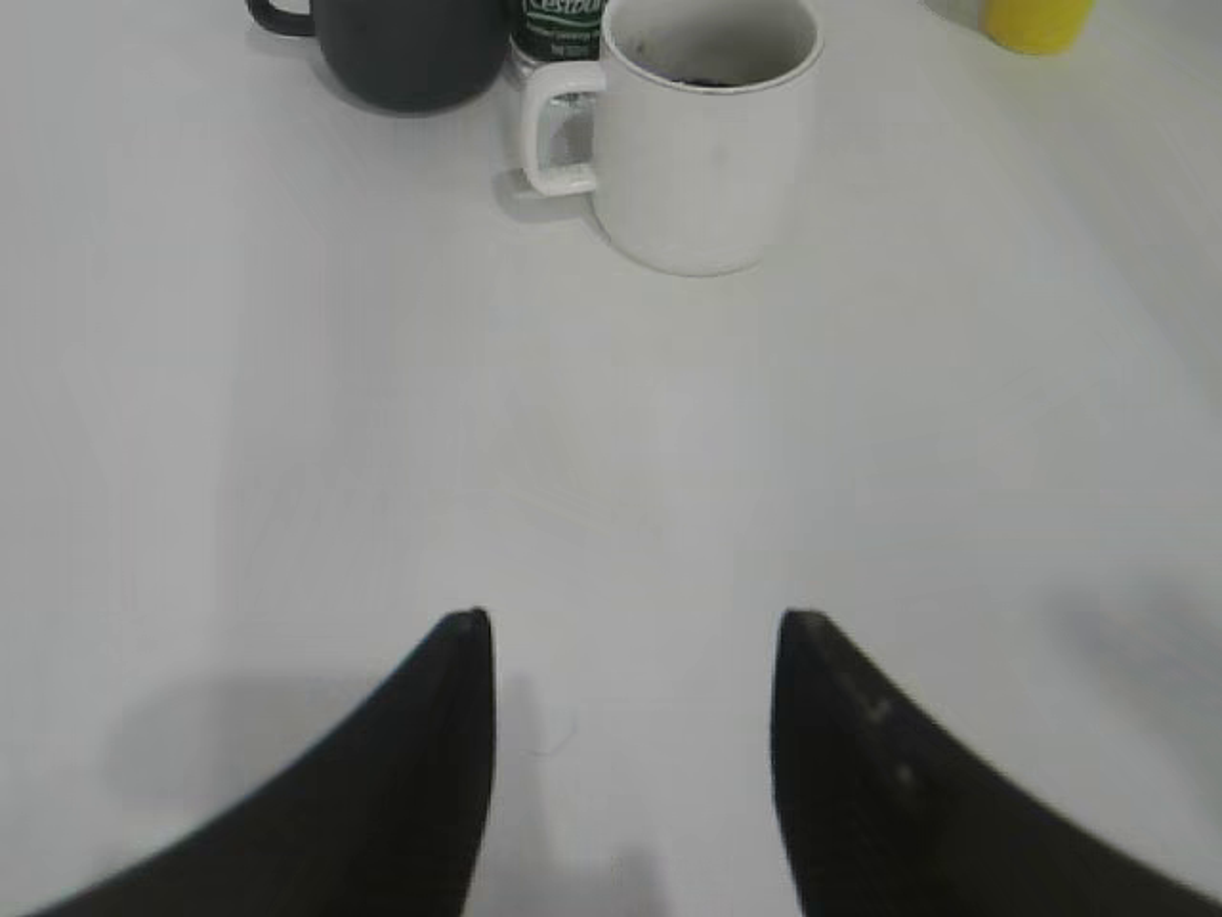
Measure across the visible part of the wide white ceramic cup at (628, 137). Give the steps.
Real span ≈ 10.5 cm
Edge pixels: (520, 137), (804, 137)
Apparent span = 804 - 520 = 284 px
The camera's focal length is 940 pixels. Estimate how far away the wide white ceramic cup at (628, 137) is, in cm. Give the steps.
Depth = focal length * real span / apparent span = 940 * 10.5 / 284 = 34.8 cm
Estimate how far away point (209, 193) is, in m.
0.411
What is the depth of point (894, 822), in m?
0.074
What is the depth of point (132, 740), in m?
0.275
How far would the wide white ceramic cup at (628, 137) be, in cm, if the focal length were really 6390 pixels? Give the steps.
Depth = focal length * real span / apparent span = 6390 * 10.5 / 284 = 236.2 cm
